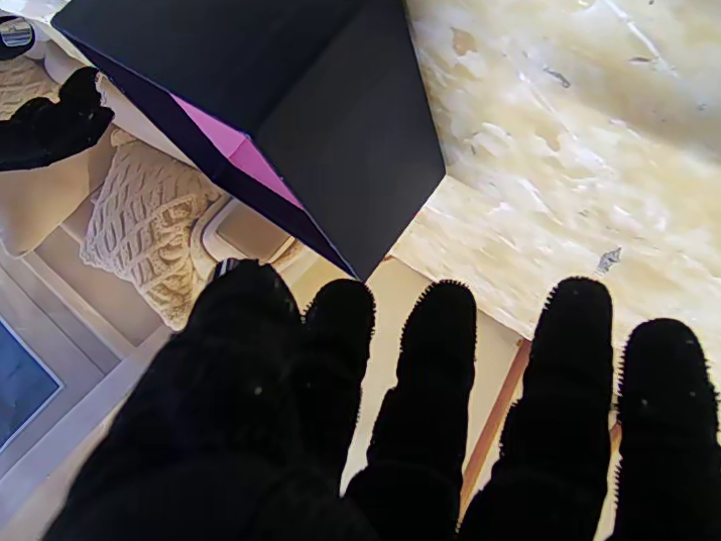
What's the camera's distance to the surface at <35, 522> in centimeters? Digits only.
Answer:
50.9
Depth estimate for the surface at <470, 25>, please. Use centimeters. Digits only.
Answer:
18.5
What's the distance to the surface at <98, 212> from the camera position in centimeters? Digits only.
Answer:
67.9
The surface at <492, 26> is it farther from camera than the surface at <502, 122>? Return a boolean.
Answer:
false
